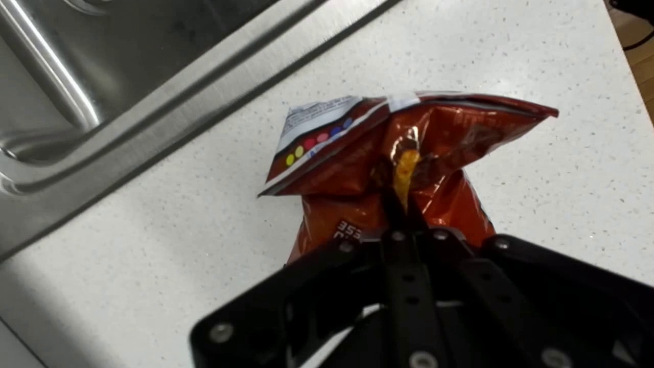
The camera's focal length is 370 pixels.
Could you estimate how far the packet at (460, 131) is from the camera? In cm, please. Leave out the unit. 14.5
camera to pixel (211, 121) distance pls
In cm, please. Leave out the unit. 31.6
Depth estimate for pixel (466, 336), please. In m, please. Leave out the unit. 0.085
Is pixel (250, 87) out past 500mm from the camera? No
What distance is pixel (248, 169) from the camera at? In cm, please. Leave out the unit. 32.6
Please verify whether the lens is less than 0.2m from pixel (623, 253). No
